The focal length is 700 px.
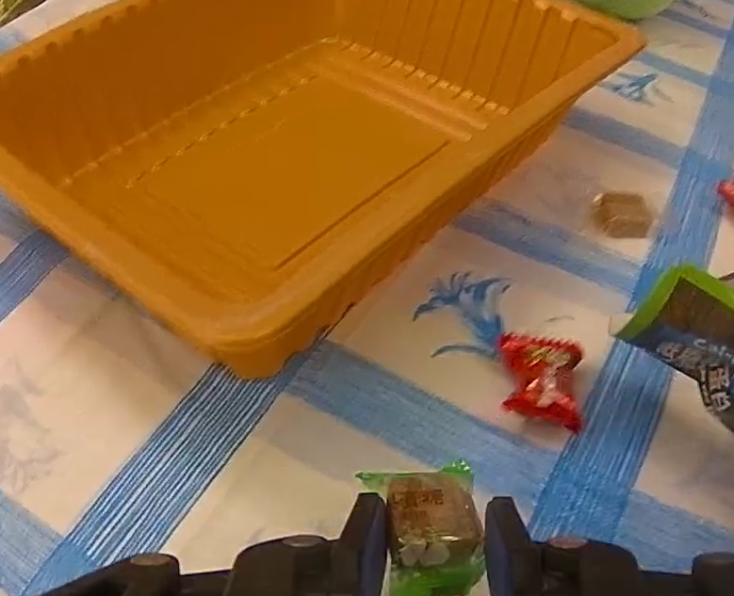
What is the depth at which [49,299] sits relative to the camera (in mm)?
262

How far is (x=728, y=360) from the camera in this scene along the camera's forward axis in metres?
0.187

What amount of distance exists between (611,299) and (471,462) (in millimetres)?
100

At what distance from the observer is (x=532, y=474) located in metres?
0.218

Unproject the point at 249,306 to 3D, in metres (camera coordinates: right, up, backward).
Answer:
(-0.030, -0.002, -0.175)

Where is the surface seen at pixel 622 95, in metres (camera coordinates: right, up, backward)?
(0.149, 0.122, -0.386)

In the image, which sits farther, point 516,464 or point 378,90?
point 378,90

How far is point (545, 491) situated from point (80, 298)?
0.188m

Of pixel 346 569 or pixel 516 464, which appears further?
pixel 516 464

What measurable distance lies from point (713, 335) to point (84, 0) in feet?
1.557

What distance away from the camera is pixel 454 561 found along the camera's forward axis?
13.3 cm

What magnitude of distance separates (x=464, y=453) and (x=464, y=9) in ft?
0.823

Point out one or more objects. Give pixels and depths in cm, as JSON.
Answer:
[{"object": "small brown sweet", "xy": [622, 212], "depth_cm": 30.0}, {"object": "empty orange plastic tray", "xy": [288, 139], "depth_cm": 34.3}]

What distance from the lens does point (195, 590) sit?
0.091 meters

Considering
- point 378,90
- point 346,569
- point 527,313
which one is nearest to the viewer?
point 346,569

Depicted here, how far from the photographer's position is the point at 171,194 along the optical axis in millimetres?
310

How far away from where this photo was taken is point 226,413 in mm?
231

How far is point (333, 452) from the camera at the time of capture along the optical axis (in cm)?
22.3
